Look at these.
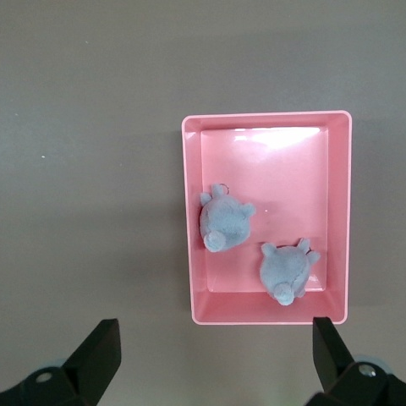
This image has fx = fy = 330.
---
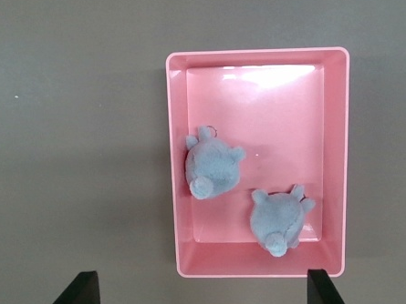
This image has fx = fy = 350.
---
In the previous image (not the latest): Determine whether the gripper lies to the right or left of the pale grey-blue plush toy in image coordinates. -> Left.
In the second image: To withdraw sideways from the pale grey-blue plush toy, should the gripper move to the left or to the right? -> Left.
